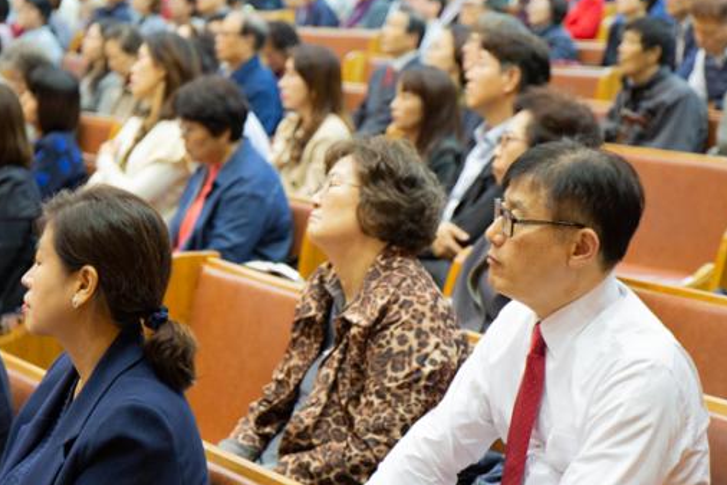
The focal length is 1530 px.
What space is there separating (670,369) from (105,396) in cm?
90

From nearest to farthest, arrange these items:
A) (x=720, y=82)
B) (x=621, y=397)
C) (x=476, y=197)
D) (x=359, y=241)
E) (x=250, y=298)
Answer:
(x=621, y=397) → (x=359, y=241) → (x=250, y=298) → (x=476, y=197) → (x=720, y=82)

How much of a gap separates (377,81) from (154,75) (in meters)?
1.91

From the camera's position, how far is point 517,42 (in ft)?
18.5

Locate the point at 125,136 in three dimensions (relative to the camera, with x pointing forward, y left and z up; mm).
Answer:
(6240, 975, 436)

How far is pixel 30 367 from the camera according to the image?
3.36 m

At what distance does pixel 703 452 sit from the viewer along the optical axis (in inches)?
98.9

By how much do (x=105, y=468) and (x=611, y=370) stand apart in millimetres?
812

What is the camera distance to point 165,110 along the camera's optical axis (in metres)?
6.16

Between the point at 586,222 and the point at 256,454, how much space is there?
3.90 ft

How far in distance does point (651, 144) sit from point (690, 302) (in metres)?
3.18

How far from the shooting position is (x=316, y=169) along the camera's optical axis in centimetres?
627

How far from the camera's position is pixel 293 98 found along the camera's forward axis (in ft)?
21.1

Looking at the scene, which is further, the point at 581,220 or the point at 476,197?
the point at 476,197

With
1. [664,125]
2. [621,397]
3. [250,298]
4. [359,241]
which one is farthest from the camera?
[664,125]

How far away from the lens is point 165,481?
236 centimetres

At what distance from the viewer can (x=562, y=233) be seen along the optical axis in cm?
253

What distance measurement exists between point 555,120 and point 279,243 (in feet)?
4.08

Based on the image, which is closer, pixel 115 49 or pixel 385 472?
pixel 385 472

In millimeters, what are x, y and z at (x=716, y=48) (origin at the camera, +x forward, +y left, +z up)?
(8131, -1857, 1021)

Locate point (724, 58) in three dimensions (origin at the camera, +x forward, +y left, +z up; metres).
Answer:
(8.17, -1.91, 0.97)

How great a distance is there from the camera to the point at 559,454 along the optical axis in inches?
99.6

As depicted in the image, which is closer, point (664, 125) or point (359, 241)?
point (359, 241)
